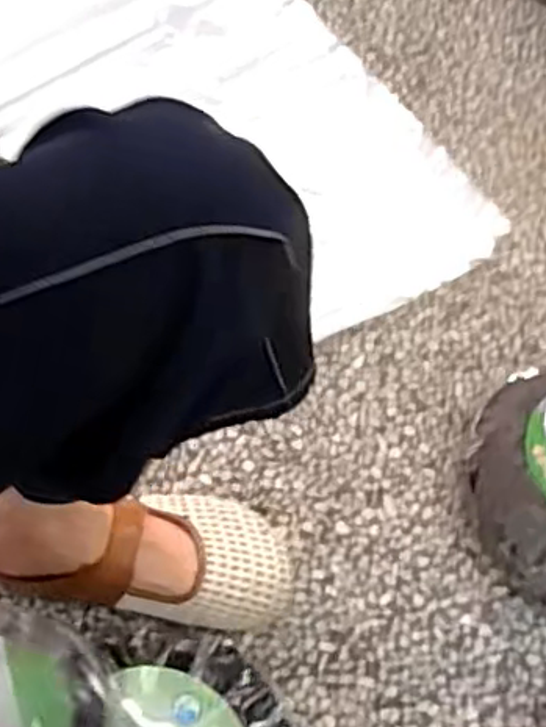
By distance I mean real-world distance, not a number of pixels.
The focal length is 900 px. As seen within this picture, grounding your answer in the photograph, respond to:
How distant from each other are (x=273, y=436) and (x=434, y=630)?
20.1cm

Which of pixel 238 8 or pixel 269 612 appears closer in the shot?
pixel 269 612

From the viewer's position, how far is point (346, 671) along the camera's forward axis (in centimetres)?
74.9

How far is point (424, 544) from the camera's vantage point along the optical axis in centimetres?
78.5

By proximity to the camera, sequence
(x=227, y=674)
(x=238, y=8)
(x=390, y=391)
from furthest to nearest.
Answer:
(x=238, y=8)
(x=390, y=391)
(x=227, y=674)

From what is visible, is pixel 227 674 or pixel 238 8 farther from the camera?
pixel 238 8

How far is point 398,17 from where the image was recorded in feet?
3.254

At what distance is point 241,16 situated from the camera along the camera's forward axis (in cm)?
97.4

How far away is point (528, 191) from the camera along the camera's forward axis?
2.998ft

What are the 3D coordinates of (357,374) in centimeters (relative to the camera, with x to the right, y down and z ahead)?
(7.4, 0.7, 83.1)

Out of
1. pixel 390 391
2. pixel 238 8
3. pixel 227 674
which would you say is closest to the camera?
pixel 227 674

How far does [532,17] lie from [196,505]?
2.146ft

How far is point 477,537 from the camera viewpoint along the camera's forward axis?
2.580 feet

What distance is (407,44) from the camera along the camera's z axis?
3.216ft

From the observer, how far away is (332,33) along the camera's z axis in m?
0.979

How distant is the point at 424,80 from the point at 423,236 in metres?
0.199

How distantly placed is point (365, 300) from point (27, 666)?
17.43 inches

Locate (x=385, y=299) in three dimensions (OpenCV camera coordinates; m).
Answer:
(0.103, -0.063, 0.858)

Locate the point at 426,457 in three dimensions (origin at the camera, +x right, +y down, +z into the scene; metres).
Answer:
(0.130, 0.078, 0.809)

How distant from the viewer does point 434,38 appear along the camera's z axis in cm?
98.5

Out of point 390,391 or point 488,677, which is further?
point 390,391

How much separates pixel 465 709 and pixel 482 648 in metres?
0.048

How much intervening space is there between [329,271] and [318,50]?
271mm
